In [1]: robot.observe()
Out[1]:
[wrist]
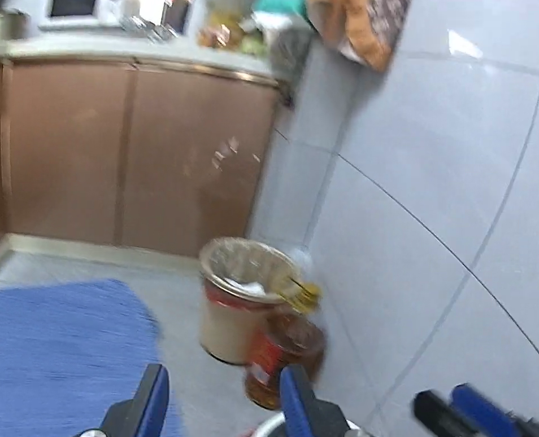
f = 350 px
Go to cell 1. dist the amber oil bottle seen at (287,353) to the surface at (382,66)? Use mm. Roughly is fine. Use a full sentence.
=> Between the amber oil bottle seen at (287,353) and the surface at (382,66), the distance is 694mm.
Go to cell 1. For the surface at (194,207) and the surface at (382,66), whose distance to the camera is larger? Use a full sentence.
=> Ranking the surface at (194,207) and the surface at (382,66) by depth, the farther comes out as the surface at (194,207).
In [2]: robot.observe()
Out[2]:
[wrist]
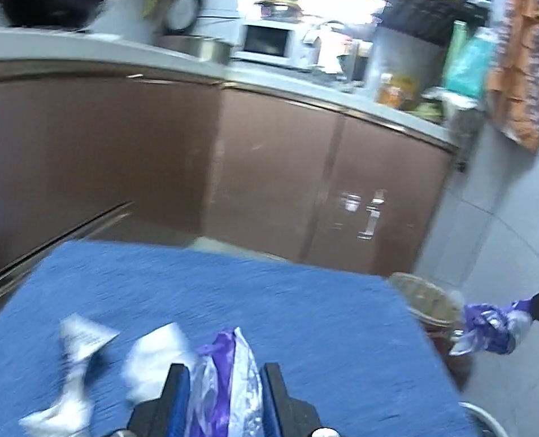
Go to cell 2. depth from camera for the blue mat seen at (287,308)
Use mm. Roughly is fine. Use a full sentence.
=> The blue mat seen at (287,308) has a depth from the camera of 469mm.
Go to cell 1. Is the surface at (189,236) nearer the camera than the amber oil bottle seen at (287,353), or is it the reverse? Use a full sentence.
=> Weighing the surface at (189,236) against the amber oil bottle seen at (287,353) for camera distance, the nearer is the amber oil bottle seen at (287,353).
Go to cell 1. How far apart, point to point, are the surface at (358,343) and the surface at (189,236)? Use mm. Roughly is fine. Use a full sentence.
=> The vector from the surface at (358,343) to the surface at (189,236) has a length of 731mm.
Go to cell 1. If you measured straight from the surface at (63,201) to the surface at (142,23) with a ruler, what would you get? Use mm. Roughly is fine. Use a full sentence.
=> The real-world distance between the surface at (63,201) and the surface at (142,23) is approximately 842mm.
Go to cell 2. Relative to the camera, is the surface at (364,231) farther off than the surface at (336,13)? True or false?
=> false
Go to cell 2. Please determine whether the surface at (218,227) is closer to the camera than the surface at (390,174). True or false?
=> false
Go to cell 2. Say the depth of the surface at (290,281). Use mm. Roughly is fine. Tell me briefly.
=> The depth of the surface at (290,281) is 538mm.
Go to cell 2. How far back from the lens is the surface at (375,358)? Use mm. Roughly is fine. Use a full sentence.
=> Along the camera's viewing axis, the surface at (375,358) is 408mm out.
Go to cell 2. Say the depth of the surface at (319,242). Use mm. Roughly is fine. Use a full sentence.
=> The surface at (319,242) has a depth from the camera of 1396mm.
